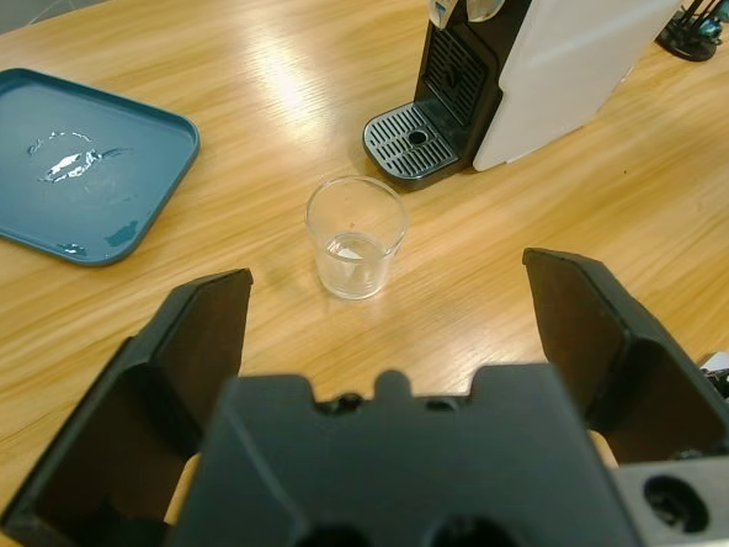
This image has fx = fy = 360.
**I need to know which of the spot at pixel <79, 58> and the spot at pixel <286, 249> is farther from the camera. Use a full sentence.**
Between the spot at pixel <79, 58> and the spot at pixel <286, 249>, the one lying at greater depth is the spot at pixel <79, 58>.

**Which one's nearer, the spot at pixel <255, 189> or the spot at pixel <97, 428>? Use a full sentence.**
Checking the spot at pixel <255, 189> against the spot at pixel <97, 428>, the one with less depth is the spot at pixel <97, 428>.

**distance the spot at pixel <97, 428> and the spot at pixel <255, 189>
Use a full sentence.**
The spot at pixel <97, 428> and the spot at pixel <255, 189> sit about 12.7 inches from each other.

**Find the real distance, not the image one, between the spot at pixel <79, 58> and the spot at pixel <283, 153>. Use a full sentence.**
distance from the spot at pixel <79, 58> to the spot at pixel <283, 153> is roughly 10.0 inches

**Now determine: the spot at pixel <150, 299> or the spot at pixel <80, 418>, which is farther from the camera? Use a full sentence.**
As for the spot at pixel <150, 299> and the spot at pixel <80, 418>, the farther away is the spot at pixel <150, 299>.

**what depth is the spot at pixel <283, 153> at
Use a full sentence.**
From the viewpoint of this photo, the spot at pixel <283, 153> is 15.1 inches away.

